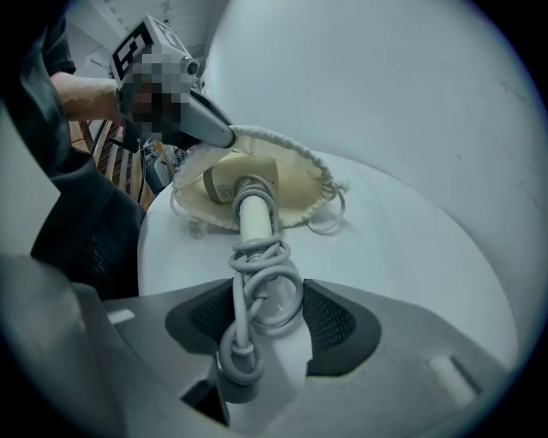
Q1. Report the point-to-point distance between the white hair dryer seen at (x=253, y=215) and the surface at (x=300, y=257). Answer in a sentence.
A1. The real-world distance between the white hair dryer seen at (x=253, y=215) and the surface at (x=300, y=257) is approximately 74 millimetres.

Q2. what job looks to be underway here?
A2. bagging a hair dryer

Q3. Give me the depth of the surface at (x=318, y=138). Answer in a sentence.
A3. The surface at (x=318, y=138) appears at a camera distance of 440 millimetres.

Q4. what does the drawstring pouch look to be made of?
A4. It looks like it's made of cream woven fabric.

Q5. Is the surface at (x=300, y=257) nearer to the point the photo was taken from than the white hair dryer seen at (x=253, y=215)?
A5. No

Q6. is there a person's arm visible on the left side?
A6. yes, at the upper left

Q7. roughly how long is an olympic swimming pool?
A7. 50 metres

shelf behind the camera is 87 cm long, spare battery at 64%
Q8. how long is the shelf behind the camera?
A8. The shelf is 87 cm long.

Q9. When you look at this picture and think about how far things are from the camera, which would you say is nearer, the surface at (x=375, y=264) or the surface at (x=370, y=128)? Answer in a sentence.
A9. The nearer to the camera, of the surface at (x=375, y=264) and the surface at (x=370, y=128), is the surface at (x=375, y=264).

